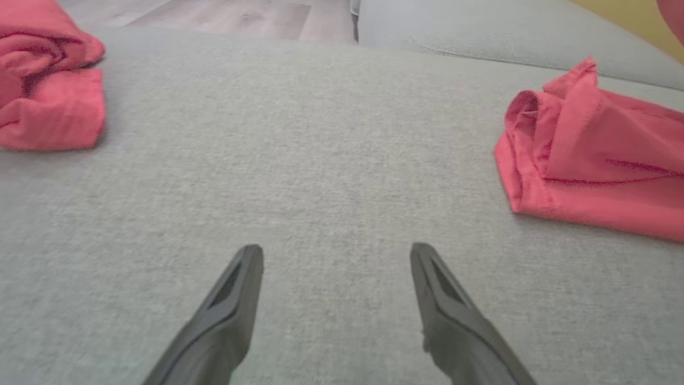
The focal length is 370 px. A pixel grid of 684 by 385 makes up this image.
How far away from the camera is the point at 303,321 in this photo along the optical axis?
5.44 inches

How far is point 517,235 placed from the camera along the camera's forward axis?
0.181 meters

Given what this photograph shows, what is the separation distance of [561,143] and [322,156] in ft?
0.410

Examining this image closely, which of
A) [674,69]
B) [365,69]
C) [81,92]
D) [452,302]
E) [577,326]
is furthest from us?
[674,69]

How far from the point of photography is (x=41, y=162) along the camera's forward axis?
19.0cm

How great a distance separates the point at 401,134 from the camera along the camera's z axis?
0.785 ft

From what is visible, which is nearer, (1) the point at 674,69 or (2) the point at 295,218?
(2) the point at 295,218

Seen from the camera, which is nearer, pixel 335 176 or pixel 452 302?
pixel 452 302

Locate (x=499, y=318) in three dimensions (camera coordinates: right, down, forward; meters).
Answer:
(0.063, 0.051, 0.147)

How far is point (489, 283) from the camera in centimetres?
15.9

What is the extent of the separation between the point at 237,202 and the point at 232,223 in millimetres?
14

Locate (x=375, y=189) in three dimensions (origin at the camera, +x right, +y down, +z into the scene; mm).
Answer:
(18, -1, 196)

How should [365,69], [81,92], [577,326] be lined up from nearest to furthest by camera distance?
[577,326] → [81,92] → [365,69]

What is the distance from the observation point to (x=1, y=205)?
0.544 feet

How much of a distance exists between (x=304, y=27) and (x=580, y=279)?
187.0cm

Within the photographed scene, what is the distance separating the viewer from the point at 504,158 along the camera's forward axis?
21.9 centimetres

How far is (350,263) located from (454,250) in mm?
49

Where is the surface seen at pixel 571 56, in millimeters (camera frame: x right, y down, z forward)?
(360, -212, 605)

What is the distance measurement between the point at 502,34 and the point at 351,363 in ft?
2.109

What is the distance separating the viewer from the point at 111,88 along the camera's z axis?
0.853 feet

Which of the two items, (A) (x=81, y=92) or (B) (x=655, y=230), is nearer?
(B) (x=655, y=230)

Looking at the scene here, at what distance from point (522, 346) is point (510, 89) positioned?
241mm

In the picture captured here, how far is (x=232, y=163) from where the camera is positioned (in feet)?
0.661
